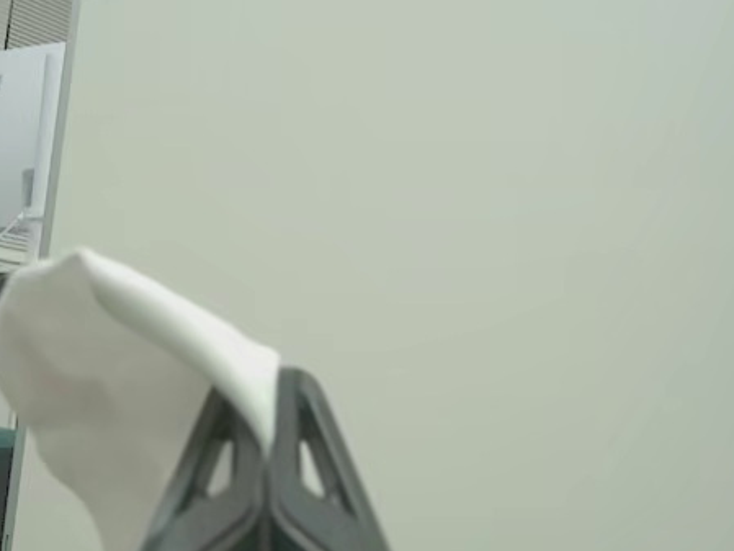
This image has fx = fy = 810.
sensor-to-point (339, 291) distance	77.7 centimetres
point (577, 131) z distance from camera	67.9 centimetres
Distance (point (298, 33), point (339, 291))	29.9 centimetres
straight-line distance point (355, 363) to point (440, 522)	16.5 centimetres
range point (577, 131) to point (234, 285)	37.9 centimetres
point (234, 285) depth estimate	85.9 centimetres
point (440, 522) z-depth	66.4 centimetres
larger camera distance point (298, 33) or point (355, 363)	point (298, 33)
